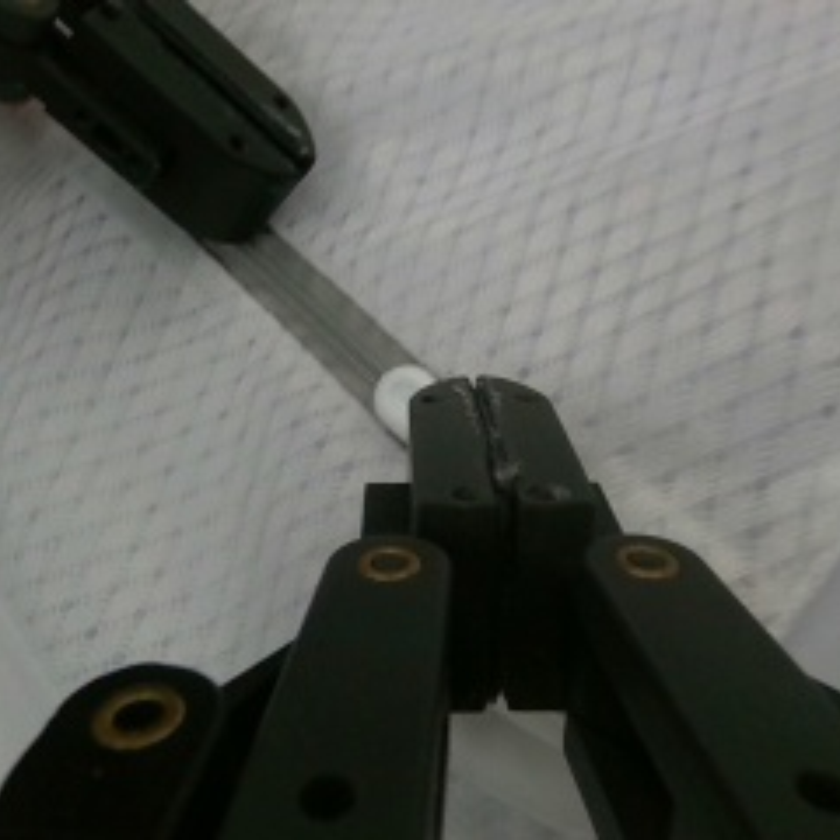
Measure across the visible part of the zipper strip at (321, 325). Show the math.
Physical span ≈ 1.3 cm
Edge pixels: (301, 346), (348, 299)
Apparent span = √((348 - 301)² + (346 - 299)²) = 66 px
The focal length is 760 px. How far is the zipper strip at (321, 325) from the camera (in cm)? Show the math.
Distance from the camera = focal length · physical span / apparent span = 760 · 1.3 / 66 = 15.0 cm
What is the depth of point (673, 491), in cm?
11.5
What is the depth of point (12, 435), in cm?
14.8
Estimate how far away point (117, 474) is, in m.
0.139
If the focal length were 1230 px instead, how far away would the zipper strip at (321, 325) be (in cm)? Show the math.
Distance from the camera = focal length · physical span / apparent span = 1230 · 1.3 / 66 = 24.2 cm
